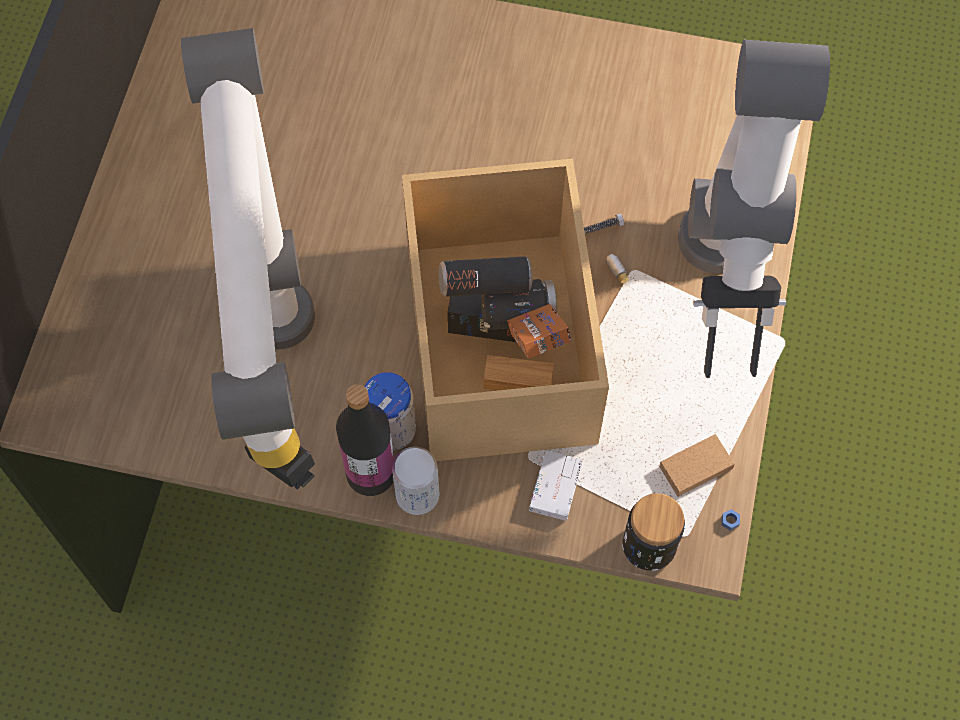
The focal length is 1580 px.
Is the can @ (416, 480) small enough across to fit a 0.08 m opening? Answer yes or no. Answer: yes
How far is the bottle from where the picture was taken? Tell me briefly. Answer: That's 2.22 m.
camera to the can @ (416, 480) distance pls
Tell me briefly. Answer: About 2.28 m.
Compute the norm of the vector from the can @ (416, 480) to the bolt @ (605, 224). Tell me briefly. Answer: About 0.58 m apart.
